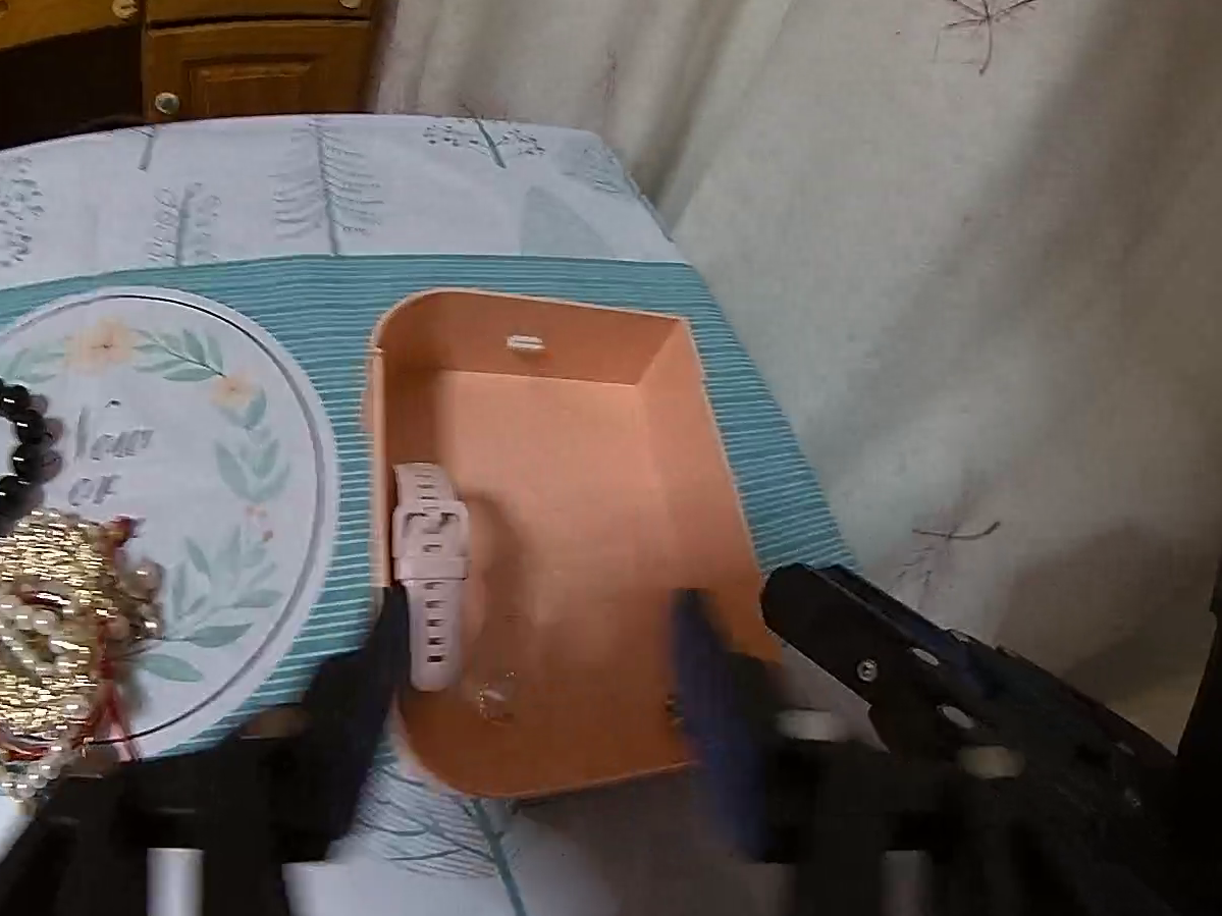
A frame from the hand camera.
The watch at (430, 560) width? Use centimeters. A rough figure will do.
2 centimeters

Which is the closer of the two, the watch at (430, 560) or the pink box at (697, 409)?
the watch

